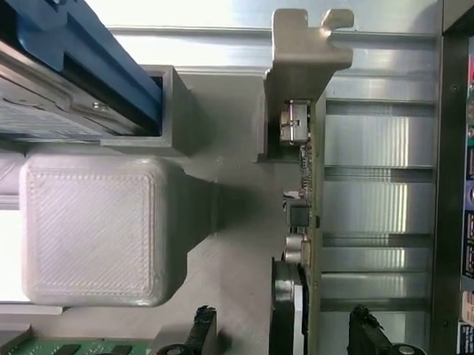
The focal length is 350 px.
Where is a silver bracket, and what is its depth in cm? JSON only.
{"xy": [307, 60], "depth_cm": 8.3}
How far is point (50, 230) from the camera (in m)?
0.063
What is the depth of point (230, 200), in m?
0.203
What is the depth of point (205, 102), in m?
0.200
